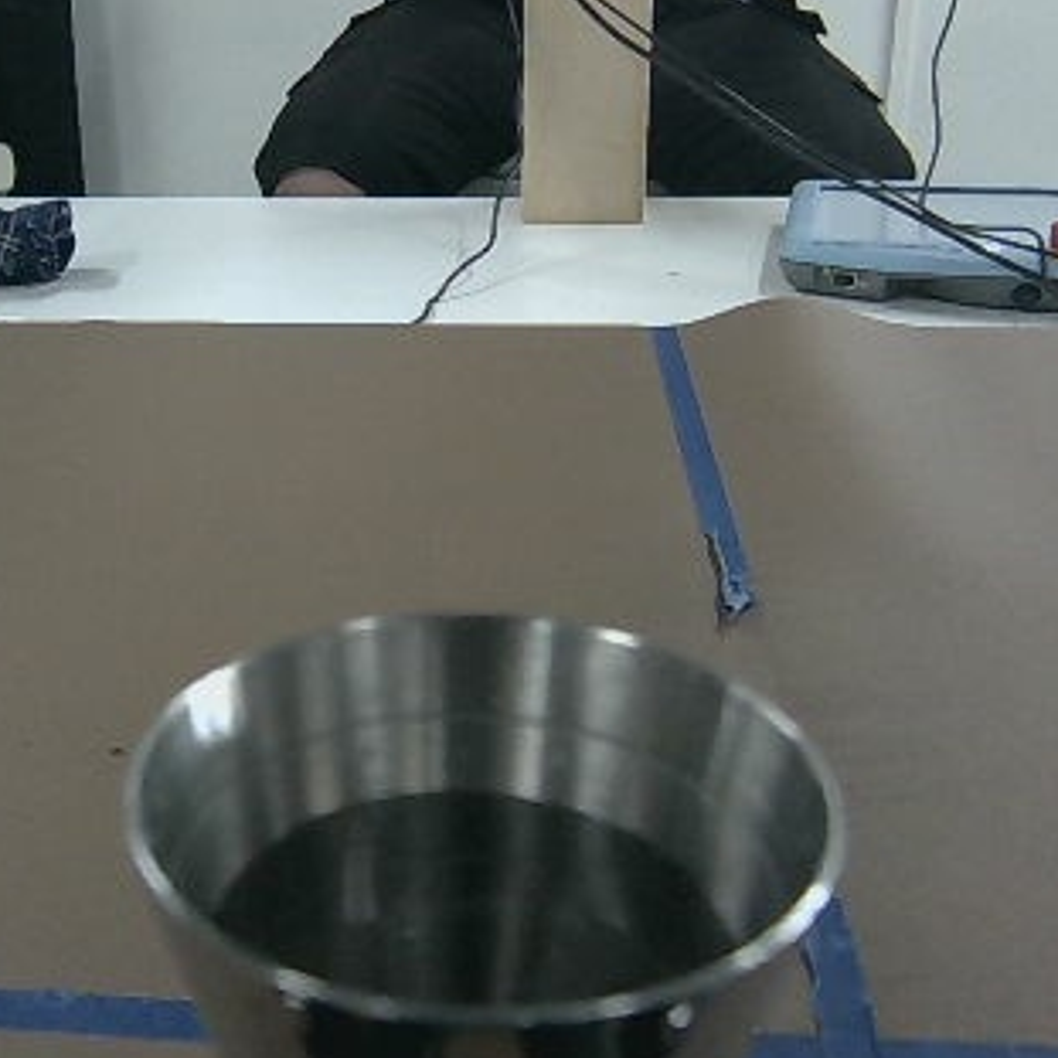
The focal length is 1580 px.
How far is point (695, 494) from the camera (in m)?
0.477
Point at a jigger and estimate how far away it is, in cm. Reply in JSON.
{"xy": [488, 875], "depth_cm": 22.9}
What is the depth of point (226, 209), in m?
1.303
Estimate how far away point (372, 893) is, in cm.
22.7
